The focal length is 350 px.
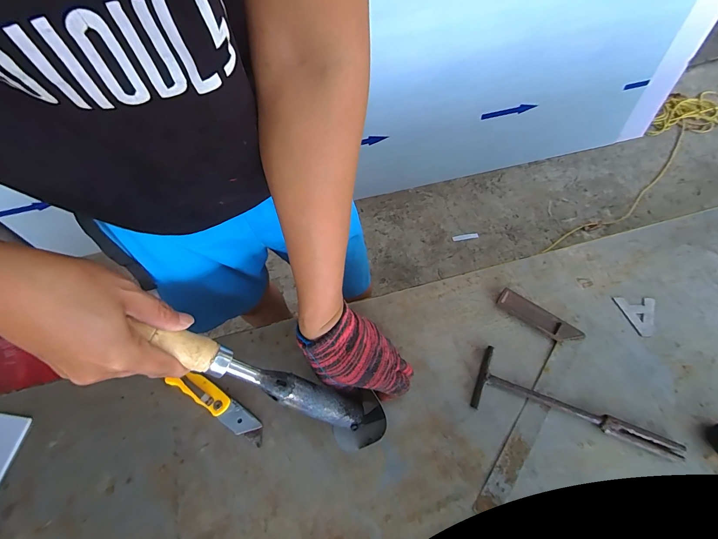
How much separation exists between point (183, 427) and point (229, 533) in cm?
12.8

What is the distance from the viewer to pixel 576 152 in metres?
1.55

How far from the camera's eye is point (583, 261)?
500 millimetres

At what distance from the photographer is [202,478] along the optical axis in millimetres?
396

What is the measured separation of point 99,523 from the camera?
0.38 meters

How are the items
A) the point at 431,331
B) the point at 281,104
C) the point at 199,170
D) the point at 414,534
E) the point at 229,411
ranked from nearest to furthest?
the point at 281,104, the point at 199,170, the point at 414,534, the point at 229,411, the point at 431,331

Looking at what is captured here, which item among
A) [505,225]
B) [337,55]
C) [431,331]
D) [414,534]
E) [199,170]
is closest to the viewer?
[337,55]

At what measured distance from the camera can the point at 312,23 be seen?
212 millimetres

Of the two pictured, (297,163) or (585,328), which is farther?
(585,328)

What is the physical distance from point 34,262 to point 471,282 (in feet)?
1.50

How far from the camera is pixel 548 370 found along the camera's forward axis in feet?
1.43

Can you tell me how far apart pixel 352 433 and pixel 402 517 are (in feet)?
0.32

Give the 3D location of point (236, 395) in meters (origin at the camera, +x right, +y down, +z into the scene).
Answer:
(-0.152, 0.156, 0.431)

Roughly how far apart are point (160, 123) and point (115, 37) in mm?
53

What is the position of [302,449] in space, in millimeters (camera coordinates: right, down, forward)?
(-67, 210, 408)

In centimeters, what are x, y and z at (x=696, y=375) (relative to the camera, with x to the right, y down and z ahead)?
(42.0, 13.2, 43.4)

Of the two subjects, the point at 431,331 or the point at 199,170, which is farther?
the point at 431,331

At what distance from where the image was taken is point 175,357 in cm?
30.1

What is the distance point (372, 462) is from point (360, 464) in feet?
0.05

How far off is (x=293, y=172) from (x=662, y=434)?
500mm

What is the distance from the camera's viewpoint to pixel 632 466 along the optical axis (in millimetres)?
392

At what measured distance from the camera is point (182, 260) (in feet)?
1.65
